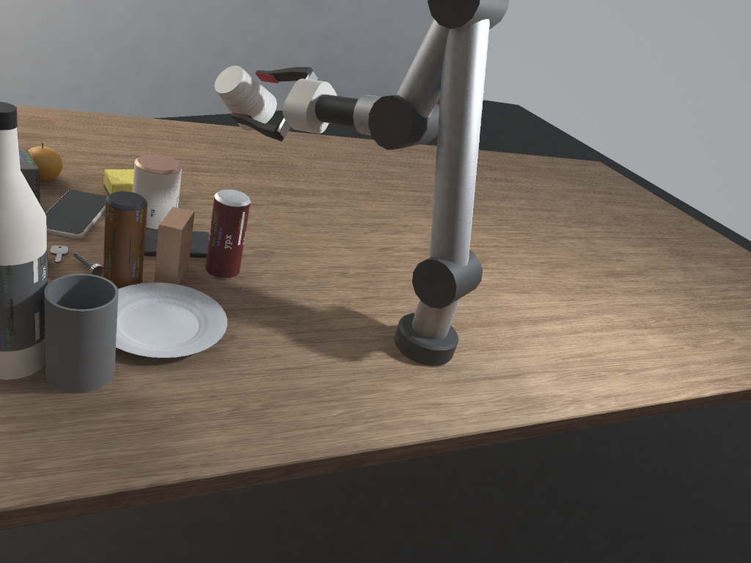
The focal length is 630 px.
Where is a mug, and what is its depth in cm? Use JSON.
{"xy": [80, 332], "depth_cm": 67.3}
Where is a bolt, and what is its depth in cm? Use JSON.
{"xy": [92, 267], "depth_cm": 90.2}
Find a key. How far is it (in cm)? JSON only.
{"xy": [59, 252], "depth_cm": 93.5}
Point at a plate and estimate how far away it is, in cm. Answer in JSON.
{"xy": [167, 320], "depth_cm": 85.9}
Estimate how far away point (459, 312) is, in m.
1.08
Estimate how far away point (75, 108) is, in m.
3.38
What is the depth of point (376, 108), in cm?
84.8
